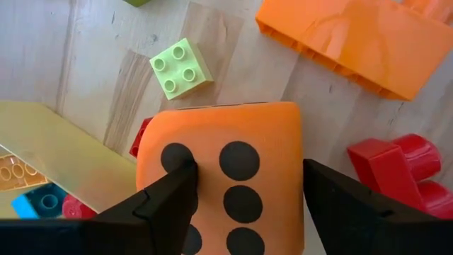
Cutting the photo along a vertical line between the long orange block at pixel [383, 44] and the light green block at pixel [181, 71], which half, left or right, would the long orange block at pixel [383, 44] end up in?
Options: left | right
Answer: right
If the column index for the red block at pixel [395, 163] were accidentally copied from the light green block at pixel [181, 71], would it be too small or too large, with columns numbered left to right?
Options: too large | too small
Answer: too small
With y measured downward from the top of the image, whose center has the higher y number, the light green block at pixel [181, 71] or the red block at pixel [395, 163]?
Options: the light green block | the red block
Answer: the red block
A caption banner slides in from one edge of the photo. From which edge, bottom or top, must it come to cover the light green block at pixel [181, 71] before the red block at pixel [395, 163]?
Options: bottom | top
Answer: top
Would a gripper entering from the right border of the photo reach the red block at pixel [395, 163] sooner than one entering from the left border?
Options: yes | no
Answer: yes
